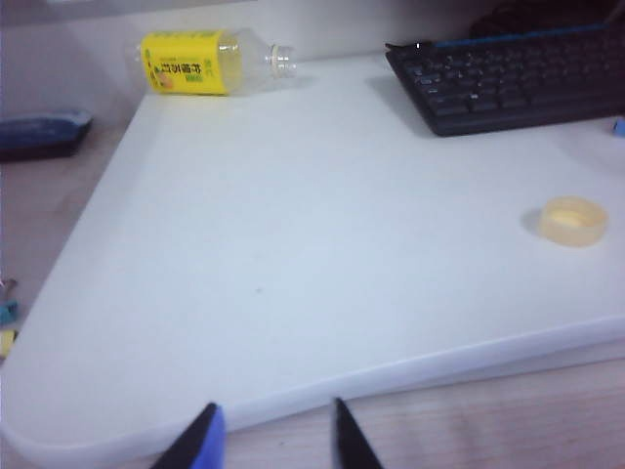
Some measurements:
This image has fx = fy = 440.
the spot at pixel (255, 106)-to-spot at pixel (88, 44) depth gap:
69 mm
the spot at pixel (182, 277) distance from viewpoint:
248 mm
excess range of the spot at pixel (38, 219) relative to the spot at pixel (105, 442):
231 mm
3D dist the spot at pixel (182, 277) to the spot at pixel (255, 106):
248 mm
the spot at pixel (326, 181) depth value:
321 mm
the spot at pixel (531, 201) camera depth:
284 mm
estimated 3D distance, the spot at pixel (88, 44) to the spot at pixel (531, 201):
503 mm
